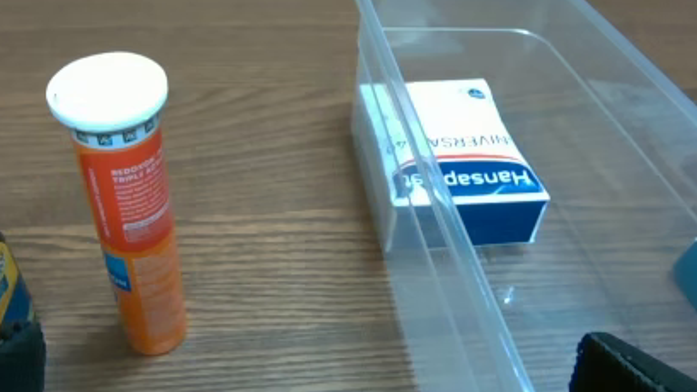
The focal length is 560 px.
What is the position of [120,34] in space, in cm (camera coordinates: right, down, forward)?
(-17.9, -12.6, 41.2)

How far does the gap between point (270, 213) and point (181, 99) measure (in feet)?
0.388

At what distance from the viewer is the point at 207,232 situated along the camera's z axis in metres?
0.292

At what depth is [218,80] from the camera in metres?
0.387

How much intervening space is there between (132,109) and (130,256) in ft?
0.206

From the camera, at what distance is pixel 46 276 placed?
260mm

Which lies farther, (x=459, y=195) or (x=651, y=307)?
(x=651, y=307)

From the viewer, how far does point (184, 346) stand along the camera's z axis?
246 mm

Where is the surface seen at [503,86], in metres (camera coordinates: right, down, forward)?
(0.101, -0.073, 0.368)

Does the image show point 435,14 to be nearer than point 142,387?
No

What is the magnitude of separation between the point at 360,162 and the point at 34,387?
0.851ft

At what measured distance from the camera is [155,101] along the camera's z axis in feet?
0.503

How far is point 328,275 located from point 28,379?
0.199 metres

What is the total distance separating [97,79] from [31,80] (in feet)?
0.842

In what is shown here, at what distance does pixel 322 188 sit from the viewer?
326mm

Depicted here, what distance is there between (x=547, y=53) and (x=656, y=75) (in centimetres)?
8.0

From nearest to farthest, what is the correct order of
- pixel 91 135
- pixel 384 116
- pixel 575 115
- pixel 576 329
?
pixel 91 135, pixel 384 116, pixel 576 329, pixel 575 115

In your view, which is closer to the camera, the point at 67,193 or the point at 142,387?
the point at 142,387

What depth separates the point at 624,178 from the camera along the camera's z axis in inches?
11.60

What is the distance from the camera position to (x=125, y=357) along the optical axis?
23.9 centimetres

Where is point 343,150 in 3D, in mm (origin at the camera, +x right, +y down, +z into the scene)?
(-4, -29, 351)

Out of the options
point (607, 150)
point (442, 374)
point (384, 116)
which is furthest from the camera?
point (607, 150)

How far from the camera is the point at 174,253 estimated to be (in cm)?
20.4
